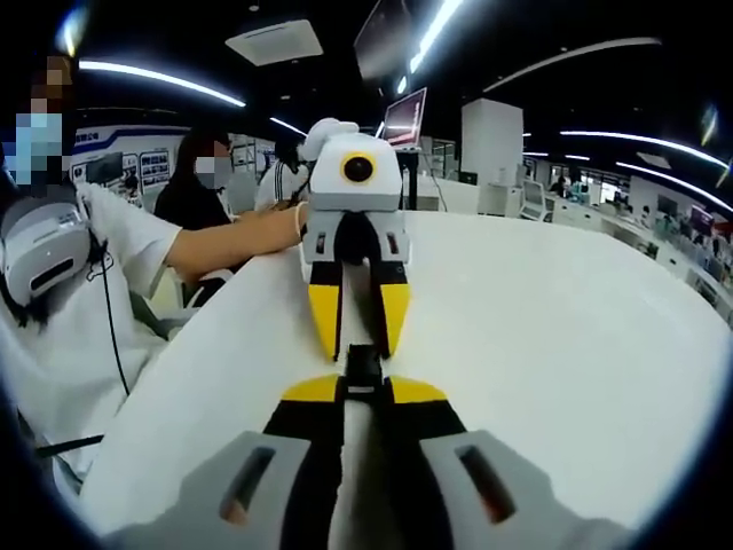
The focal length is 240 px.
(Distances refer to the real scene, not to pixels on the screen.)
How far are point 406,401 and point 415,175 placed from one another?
1.027m

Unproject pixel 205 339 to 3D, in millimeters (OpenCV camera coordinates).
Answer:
(-126, 51, 155)

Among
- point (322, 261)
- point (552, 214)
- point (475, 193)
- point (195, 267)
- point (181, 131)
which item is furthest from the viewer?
point (181, 131)

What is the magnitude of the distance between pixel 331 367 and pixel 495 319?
0.452 feet

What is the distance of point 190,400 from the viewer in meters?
0.102

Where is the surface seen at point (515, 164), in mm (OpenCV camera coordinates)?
(3010, -2202, 3773)

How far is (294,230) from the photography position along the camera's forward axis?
1.028 feet

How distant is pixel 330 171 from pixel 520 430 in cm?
23.5

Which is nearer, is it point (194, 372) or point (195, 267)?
point (194, 372)

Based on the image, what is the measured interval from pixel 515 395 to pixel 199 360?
20.9 centimetres

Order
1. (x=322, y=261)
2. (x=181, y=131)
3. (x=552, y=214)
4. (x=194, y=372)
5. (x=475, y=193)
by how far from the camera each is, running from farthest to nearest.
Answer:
(x=181, y=131) → (x=552, y=214) → (x=475, y=193) → (x=322, y=261) → (x=194, y=372)

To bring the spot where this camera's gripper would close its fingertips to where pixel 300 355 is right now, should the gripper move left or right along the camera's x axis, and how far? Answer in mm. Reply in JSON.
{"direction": "left", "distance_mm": 55}

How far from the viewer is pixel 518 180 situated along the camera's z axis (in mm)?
3338

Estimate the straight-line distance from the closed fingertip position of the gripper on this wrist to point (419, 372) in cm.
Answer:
2.4

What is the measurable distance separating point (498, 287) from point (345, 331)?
0.171 m

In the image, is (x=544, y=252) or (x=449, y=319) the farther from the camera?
(x=544, y=252)

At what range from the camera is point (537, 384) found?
0.370 feet

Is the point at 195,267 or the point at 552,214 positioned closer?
the point at 195,267

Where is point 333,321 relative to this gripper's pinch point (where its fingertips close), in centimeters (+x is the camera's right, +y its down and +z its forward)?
(-3.2, -2.5, 2.6)

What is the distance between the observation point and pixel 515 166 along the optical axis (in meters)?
3.781

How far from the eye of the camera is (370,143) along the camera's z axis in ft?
0.622

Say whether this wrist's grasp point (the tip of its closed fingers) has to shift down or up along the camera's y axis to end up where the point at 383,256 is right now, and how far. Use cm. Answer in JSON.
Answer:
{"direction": "up", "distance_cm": 7.0}

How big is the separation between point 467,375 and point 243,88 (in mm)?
5517

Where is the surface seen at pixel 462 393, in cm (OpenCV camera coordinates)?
(5.6, 6.9, 11.9)

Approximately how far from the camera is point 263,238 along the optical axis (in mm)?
316

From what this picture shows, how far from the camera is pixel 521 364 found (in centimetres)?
13.1

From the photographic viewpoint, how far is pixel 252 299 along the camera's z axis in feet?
0.702
